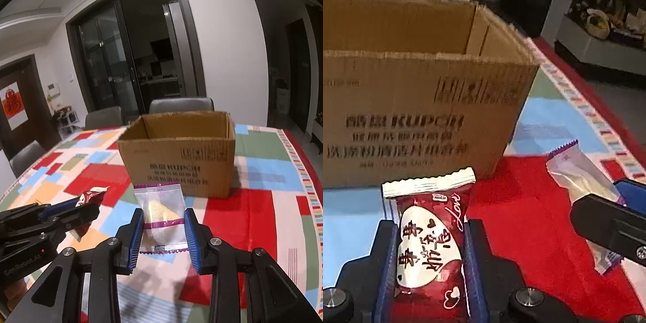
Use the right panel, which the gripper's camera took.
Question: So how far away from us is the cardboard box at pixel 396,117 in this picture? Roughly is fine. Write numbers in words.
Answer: Two hundred eighty-seven millimetres.

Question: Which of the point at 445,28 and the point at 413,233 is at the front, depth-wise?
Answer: The point at 413,233.

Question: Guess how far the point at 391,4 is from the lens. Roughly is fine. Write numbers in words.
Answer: Three hundred fifty-six millimetres.

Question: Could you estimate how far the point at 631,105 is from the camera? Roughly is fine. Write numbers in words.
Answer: Two thousand six hundred one millimetres.

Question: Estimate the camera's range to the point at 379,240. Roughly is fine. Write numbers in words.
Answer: One hundred four millimetres.

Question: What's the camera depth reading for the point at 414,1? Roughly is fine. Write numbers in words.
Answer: Three hundred sixty-four millimetres.

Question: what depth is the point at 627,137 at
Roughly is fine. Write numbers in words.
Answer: Five hundred seventy-five millimetres.

